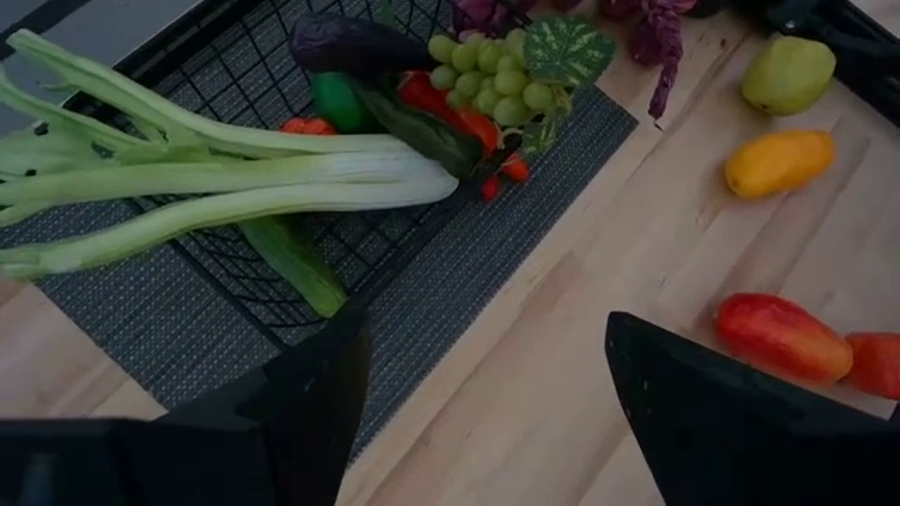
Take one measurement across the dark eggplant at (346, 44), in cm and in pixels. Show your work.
Actual span ≈ 10.3 cm
Edge pixels: (292, 39), (427, 53)
Span in the image = sqrt((427 - 292)^2 + (53 - 39)^2) = 136 px
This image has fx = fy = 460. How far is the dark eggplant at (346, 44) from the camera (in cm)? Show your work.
Depth = focal length * actual span / span in the image = 460 * 10.3 / 136 = 34.8 cm
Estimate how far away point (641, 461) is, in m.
0.40
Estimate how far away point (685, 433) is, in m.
0.08
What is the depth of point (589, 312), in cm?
41.9
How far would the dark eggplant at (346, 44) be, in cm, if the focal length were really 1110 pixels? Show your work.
Depth = focal length * actual span / span in the image = 1110 * 10.3 / 136 = 84.1 cm
